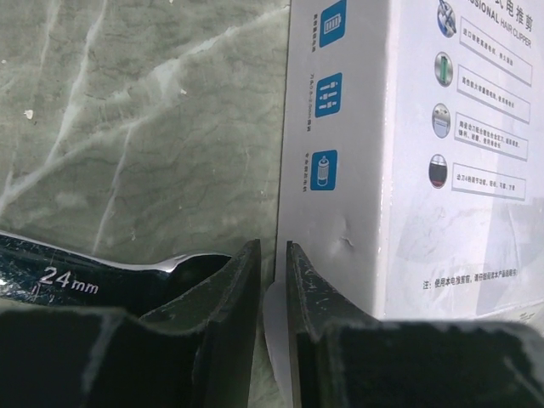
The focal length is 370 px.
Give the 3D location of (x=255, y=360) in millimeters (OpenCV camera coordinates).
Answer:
(-7, 71, 166)

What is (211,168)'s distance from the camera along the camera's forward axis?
153mm

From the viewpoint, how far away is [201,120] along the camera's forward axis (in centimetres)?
15.0

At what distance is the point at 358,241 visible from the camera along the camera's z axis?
128 millimetres

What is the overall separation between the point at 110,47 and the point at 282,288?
4.58 inches

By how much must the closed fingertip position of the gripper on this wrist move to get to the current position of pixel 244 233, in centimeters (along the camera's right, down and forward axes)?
(-1.3, -0.6, 1.3)

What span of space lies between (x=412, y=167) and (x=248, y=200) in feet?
0.230

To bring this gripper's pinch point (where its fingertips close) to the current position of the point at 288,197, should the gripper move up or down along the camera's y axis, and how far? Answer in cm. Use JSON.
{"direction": "up", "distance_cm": 2.1}

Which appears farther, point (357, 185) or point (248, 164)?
point (248, 164)

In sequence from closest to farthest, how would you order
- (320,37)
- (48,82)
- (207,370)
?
1. (207,370)
2. (48,82)
3. (320,37)

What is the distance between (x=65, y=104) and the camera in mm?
123

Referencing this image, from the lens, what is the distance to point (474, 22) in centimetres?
15.3

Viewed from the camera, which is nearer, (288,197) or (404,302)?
(404,302)

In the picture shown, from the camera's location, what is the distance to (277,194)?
0.171 meters

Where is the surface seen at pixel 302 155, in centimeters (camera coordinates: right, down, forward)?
(1.3, -2.1, 15.7)

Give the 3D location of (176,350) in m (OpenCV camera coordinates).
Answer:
(-0.012, 0.018, 0.045)

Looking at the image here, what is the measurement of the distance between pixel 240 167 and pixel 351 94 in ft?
0.183

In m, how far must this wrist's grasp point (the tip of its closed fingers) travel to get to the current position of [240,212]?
0.024

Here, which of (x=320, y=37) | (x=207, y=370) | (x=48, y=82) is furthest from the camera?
(x=320, y=37)

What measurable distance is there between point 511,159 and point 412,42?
8.9 centimetres

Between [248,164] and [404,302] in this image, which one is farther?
[248,164]

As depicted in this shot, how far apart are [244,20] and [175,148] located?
0.065m

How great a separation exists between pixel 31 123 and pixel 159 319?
84 mm

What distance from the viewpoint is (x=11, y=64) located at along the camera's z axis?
0.377 feet

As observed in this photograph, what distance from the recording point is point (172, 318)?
0.238 feet

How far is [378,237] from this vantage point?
12.3 cm

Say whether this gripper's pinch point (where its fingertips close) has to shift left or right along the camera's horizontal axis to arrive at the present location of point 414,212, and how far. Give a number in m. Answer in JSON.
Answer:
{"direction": "right", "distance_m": 0.052}
